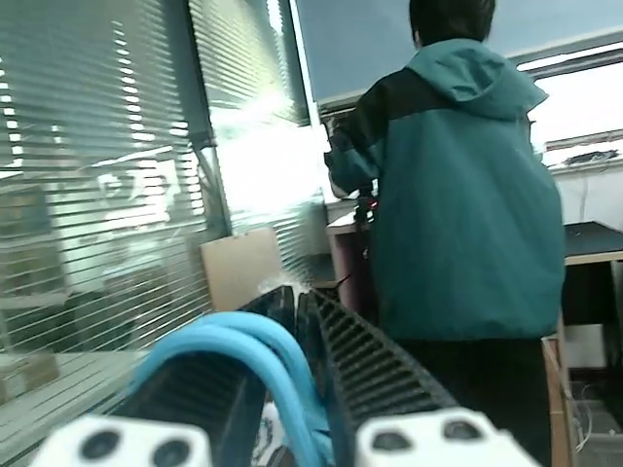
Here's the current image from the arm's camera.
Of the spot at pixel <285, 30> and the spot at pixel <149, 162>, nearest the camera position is the spot at pixel <149, 162>.
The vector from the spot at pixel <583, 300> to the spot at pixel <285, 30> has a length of 154.1 cm.
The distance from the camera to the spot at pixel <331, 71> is 185.3 cm.
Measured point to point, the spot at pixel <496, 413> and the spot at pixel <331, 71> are 144.8 cm apart.
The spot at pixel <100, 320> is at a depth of 85.1 cm.
